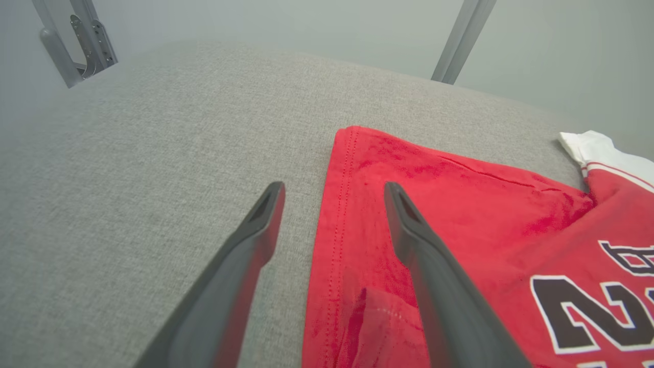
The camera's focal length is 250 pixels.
Straight-line distance, point (427, 235) to the red cloth seen at (460, 215)?
~12.0 cm.
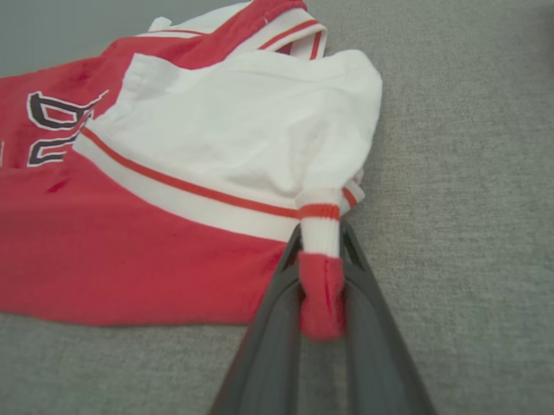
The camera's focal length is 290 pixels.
Straight-line distance, point (285, 203) to the garment seen at (86, 242)?
~8.5 cm.
